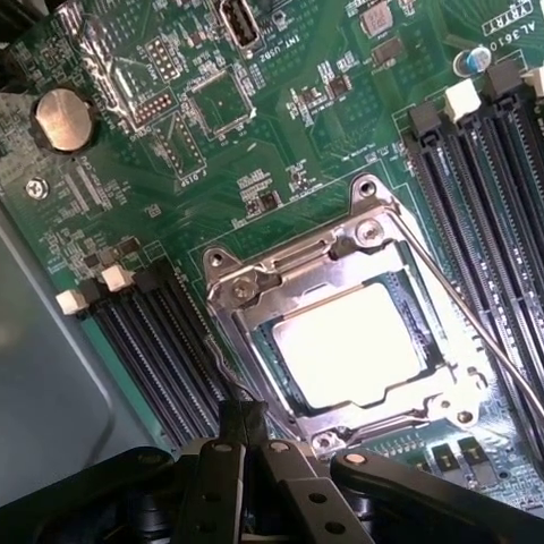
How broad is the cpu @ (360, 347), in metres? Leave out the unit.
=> 0.043
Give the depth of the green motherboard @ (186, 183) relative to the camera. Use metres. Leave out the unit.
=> 0.155
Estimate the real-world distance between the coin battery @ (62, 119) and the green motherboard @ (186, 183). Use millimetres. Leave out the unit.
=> 46
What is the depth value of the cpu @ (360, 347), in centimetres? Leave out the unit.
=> 15.6
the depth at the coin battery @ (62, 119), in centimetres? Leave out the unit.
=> 14.9
